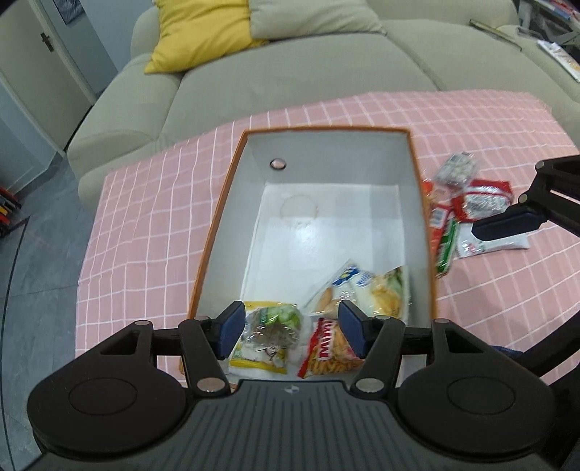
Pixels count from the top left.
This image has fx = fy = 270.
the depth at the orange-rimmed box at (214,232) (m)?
0.268 metres.
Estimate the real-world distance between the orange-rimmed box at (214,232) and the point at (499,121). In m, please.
0.631 metres.
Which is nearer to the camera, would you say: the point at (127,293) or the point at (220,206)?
The point at (220,206).
